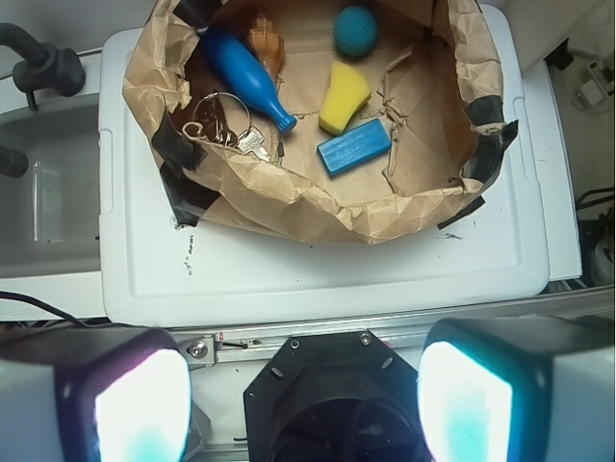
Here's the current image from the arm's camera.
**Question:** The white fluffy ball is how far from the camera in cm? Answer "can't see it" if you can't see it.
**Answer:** can't see it

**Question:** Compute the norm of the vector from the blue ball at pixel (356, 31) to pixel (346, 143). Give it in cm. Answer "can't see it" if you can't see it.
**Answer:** 11.3 cm

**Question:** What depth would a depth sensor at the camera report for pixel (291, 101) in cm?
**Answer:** 32.1 cm

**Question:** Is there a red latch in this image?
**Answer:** nope

